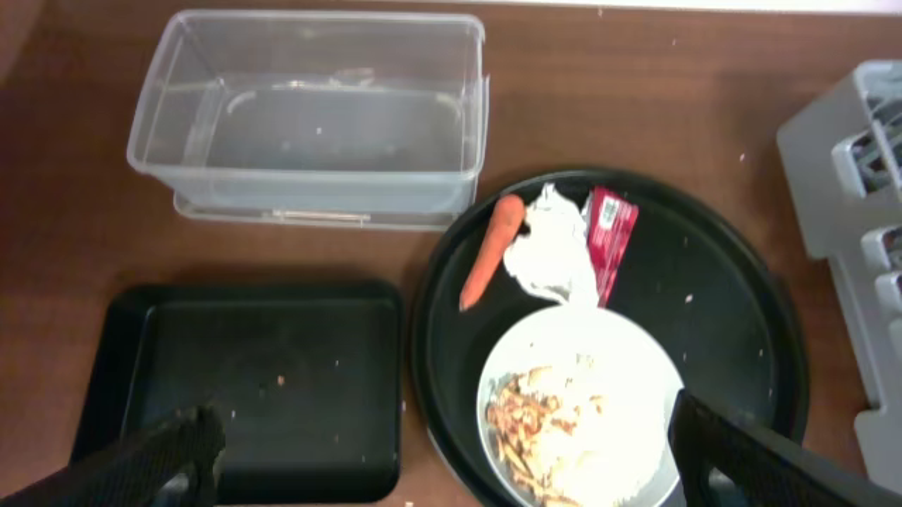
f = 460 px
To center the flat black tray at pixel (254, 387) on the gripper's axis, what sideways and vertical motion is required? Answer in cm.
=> 18.7 centimetres to the left, then 23.1 centimetres down
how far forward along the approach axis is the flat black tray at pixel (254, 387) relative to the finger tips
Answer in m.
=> 0.260 metres
